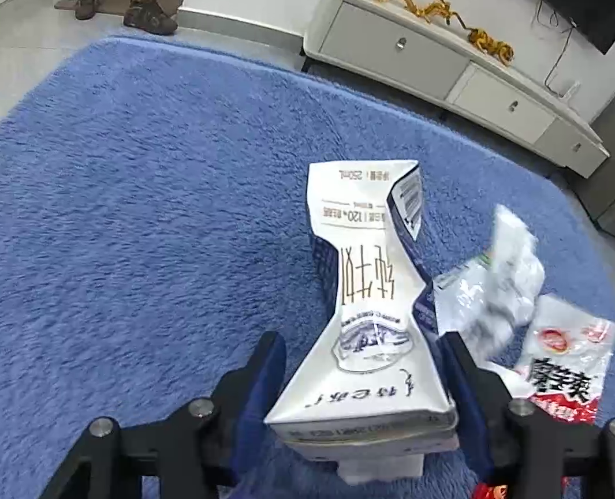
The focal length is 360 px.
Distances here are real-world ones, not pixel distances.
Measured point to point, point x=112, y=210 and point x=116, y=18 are 178 cm apart.
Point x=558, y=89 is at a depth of 149 cm.
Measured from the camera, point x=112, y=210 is 16 cm away.
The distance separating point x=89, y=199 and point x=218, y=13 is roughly 159 cm.
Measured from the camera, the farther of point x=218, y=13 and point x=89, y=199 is point x=218, y=13.
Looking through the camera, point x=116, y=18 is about 127 cm away.
